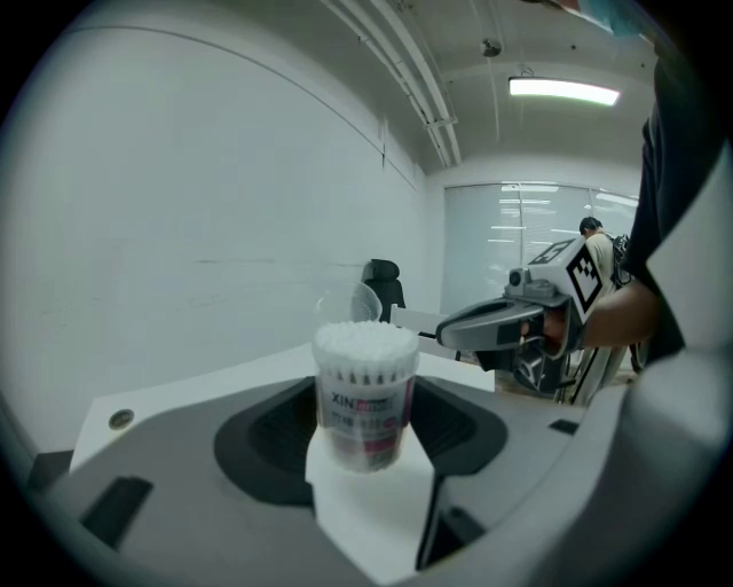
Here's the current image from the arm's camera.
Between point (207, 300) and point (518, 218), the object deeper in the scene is point (518, 218).
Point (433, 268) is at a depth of 253.4 centimetres.
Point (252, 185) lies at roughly 58.6 centimetres from the camera.
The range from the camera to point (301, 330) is 89.6 centimetres.
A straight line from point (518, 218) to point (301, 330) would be 290.2 centimetres long.
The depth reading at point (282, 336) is 80.1 centimetres.
